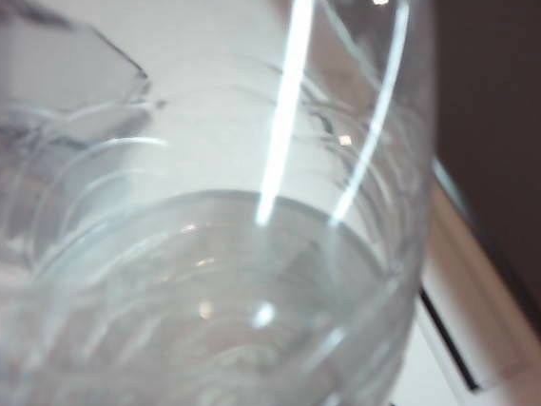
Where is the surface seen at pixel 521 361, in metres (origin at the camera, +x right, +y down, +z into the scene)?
(0.218, 0.138, 0.375)

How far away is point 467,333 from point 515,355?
56mm

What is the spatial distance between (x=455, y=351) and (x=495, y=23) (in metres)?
0.32

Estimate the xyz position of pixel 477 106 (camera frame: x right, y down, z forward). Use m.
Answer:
(0.214, -0.100, 0.448)

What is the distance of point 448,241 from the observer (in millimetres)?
430

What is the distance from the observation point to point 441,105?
0.49 meters

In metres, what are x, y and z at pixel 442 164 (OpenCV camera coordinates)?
(0.194, -0.044, 0.487)

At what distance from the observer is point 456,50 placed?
1.525 ft

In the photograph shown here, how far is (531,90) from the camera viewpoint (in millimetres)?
402

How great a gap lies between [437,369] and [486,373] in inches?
2.16

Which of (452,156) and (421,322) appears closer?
(421,322)

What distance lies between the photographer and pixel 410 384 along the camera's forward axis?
30.0 cm

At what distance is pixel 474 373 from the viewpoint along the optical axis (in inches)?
13.31

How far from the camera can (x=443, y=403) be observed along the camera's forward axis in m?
0.30

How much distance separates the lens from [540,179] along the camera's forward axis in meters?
0.40

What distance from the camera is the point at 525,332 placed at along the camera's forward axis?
403 millimetres

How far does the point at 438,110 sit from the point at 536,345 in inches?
10.18

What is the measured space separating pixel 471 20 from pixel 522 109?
0.11m

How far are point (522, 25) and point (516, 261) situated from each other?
22.5cm
